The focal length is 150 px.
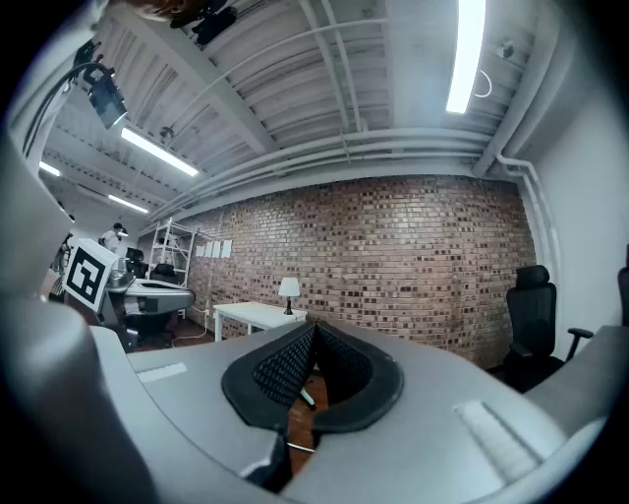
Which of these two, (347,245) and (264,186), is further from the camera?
(264,186)

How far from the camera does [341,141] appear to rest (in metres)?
1.40

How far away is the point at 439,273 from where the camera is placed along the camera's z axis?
4.065ft

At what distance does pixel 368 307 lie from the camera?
140.3 cm

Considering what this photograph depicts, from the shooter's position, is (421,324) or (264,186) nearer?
(421,324)

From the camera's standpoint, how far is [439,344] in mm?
1068

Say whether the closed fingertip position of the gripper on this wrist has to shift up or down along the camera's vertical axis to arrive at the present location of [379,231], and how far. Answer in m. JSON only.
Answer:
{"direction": "up", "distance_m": 0.233}

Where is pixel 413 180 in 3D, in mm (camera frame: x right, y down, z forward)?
(1180, -824, 1535)

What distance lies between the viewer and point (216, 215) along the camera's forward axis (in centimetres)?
261.5

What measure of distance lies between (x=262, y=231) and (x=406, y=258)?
6.095 feet

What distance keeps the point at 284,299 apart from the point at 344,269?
0.80m

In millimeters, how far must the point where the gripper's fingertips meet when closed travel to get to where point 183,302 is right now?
191

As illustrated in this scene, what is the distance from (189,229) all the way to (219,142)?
1.97 meters

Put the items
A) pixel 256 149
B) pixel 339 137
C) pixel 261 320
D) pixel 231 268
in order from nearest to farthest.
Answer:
1. pixel 261 320
2. pixel 339 137
3. pixel 256 149
4. pixel 231 268

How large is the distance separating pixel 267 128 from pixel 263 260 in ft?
6.05

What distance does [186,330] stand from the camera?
184.5 centimetres

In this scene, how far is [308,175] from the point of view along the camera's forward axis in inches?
80.11

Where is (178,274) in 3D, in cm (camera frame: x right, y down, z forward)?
(-303.4, 56.7, 256.0)

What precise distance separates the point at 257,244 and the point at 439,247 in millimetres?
2250

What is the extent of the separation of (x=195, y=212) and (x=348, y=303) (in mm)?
3932

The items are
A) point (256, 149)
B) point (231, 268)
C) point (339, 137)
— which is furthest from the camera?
point (231, 268)

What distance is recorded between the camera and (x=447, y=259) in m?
1.24

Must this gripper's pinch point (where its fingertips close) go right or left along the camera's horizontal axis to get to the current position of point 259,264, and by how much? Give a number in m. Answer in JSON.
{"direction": "left", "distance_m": 0.763}

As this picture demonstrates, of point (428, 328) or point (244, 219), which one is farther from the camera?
point (244, 219)

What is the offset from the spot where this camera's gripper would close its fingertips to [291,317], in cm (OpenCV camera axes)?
(-22.3, 58.4, 118.6)

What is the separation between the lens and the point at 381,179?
1.67 meters

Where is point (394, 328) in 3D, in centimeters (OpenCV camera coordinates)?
(77.2, 78.8, 126.8)
